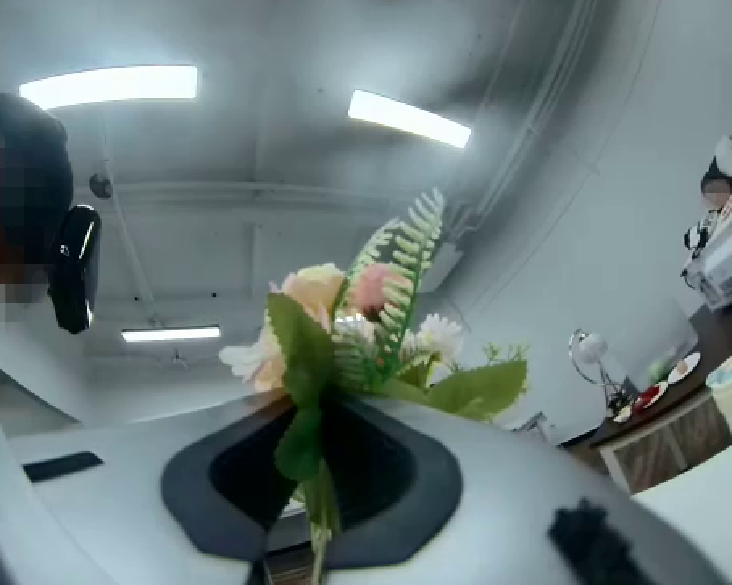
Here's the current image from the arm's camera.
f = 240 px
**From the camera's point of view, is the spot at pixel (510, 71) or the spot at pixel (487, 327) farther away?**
the spot at pixel (487, 327)

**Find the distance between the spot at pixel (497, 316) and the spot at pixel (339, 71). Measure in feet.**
11.3 ft

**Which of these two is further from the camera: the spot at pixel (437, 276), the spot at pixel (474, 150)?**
the spot at pixel (437, 276)

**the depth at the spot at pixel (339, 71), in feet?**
5.6 ft

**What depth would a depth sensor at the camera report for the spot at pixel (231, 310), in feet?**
10.5 ft

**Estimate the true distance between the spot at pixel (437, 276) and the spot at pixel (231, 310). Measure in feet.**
10.2 ft

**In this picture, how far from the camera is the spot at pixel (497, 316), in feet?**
10.6 ft

